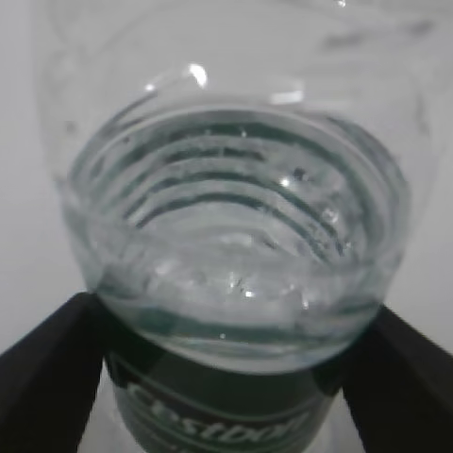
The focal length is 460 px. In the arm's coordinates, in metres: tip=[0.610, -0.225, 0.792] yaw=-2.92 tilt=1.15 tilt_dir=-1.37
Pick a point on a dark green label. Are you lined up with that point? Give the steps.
Dark green label: pixel (218, 415)
Spot straight below the gripper: (209, 367)
Offset right in the image ≈ -0.002 m
Offset up in the image ≈ -0.035 m
Image right, in the arm's axes = (cos(yaw), sin(yaw)) = (cos(-2.92), sin(-2.92)) = (-0.976, -0.220)
Image up, in the arm's axes = (-sin(yaw), cos(yaw)) = (0.220, -0.976)
Move = offset right × image right + offset up × image up = -0.002 × (-0.976, -0.220) + (-0.035) × (0.220, -0.976) = (-0.006, 0.035) m
Target = tip + move = (0.610, -0.225) + (-0.006, 0.035) = (0.604, -0.190) m
Distance to move = √((-0.006)² + 0.035²) = 0.036 m
Lined up (within 0.02 m)? 0.036 ≥ 0.02, so no
